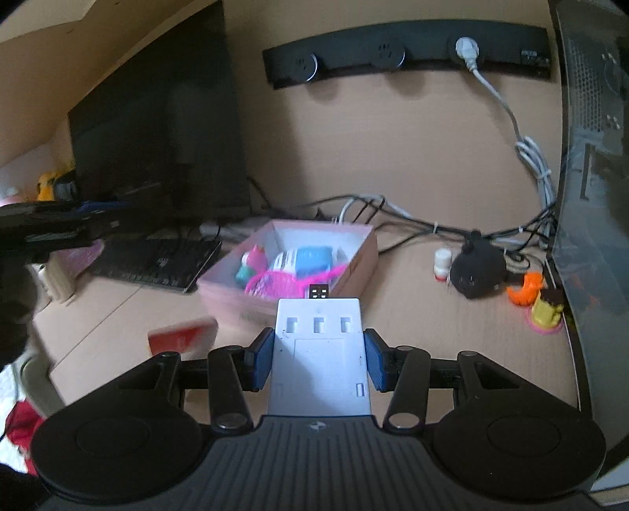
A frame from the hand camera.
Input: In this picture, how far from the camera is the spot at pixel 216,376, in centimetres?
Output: 7.8 cm
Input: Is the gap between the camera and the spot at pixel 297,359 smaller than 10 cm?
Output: Nope
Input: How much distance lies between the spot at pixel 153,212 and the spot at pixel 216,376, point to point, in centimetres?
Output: 68.9 cm
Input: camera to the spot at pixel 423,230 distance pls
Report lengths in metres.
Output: 0.498 m
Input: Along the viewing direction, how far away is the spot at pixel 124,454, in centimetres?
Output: 4.0 cm
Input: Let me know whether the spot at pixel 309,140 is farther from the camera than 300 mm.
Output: Yep
